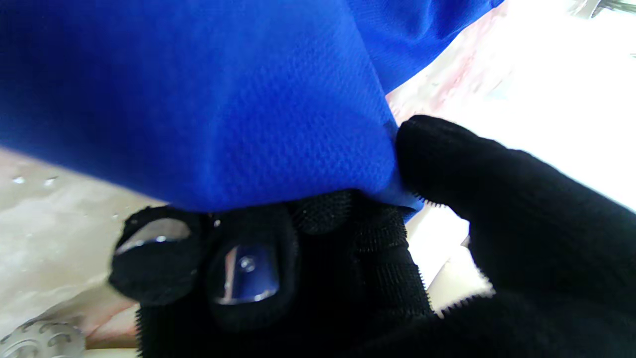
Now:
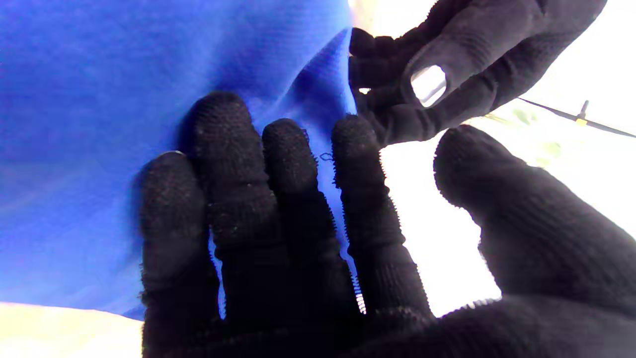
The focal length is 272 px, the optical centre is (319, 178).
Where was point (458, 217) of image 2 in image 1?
[569, 115]
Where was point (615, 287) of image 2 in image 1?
on the gripper
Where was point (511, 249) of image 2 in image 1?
on the gripper
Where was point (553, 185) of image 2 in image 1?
on the gripper
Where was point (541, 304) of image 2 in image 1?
on the gripper
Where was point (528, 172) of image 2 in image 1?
on the gripper
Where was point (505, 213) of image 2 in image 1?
on the gripper
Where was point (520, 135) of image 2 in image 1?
out of view
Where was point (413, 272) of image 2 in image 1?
on the gripper
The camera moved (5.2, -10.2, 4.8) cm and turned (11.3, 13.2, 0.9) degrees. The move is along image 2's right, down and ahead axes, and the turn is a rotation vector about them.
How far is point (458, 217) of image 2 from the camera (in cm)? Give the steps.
Match in image 1: (569, 115)
Lens distortion: small
Corrected for the turn = (569, 115) rotated by (-11.3, -13.2, -0.9) degrees = (468, 172)
Parallax in y = 172 - 217 = -45 px
Pixels from centre = 172 - 178 = -6 px
Depth = (focal length · move down - pixels from centre · move ahead) / parallax = (272 · (-10.2) - (-6) · 4.8) / (-45) = (-2774.4 - (-28.8)) / (-45) = -2745.6 / (-45) = 61.0 cm
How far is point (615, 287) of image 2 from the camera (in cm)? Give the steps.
Match in image 1: it moves with the camera, so can't triangulate
Estimated depth ≈ 4.7 cm
